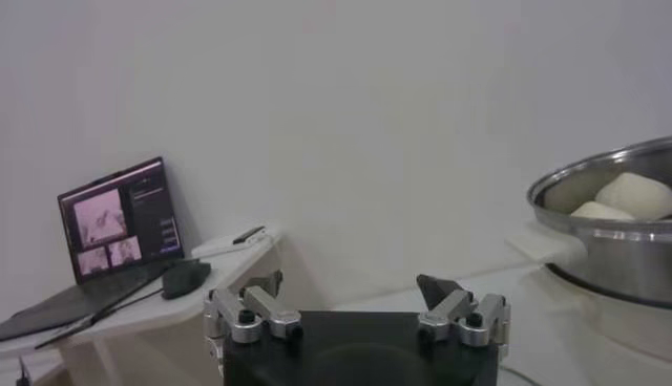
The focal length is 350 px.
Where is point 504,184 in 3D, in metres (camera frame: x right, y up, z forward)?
(0.329, 0.020, 0.678)

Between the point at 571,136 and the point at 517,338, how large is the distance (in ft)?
1.25

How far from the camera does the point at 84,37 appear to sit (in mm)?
844

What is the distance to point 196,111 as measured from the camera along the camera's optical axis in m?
0.81

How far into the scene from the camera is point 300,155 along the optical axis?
2.520 feet

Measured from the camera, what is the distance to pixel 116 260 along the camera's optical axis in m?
0.89

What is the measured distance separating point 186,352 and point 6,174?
0.73 m

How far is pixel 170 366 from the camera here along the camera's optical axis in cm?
97.1

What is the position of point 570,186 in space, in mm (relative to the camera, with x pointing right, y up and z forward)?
(315, 11, 463)

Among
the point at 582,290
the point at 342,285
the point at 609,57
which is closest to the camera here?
the point at 582,290

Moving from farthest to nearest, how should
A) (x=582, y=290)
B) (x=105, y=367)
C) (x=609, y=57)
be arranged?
(x=105, y=367) > (x=609, y=57) > (x=582, y=290)

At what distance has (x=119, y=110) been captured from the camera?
0.86 meters

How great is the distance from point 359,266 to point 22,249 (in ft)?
3.35

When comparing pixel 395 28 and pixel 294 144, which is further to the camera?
pixel 294 144

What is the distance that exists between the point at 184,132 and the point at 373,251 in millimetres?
528

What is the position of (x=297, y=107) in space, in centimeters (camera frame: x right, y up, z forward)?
(-8.7, 18.8, 75.0)

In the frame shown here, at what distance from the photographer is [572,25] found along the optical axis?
59.6 cm

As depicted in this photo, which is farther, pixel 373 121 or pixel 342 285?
pixel 342 285

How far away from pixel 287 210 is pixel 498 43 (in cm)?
54.5

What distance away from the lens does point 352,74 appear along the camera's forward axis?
0.71m

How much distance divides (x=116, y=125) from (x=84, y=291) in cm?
40.8

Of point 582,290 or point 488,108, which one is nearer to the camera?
point 582,290

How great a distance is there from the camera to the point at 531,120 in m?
0.64
